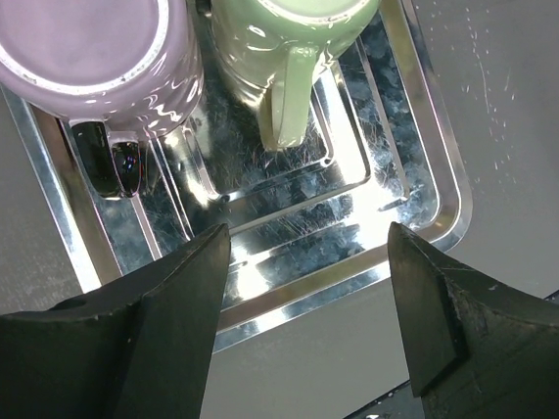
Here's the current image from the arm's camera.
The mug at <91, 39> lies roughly 4.6 inches from the fingertips.
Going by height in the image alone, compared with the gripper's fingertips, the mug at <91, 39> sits higher.
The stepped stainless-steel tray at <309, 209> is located 4.3 inches from the end effector's fingertips.
